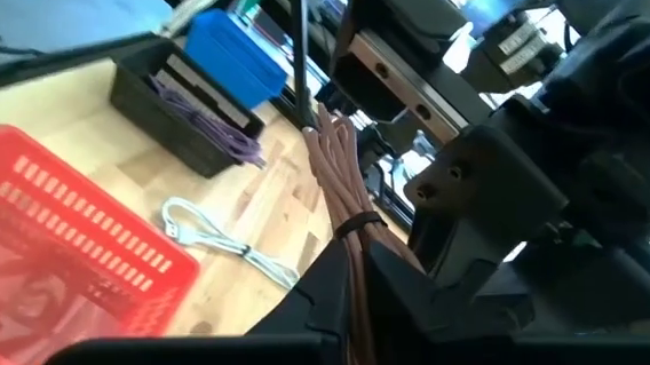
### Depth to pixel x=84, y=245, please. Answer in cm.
26.0

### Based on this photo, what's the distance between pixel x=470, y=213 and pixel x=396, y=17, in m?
0.061

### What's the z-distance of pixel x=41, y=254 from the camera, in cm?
24.8

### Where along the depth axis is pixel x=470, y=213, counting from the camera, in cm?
10.1

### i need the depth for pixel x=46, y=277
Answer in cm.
24.2

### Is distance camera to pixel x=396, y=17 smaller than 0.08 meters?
no

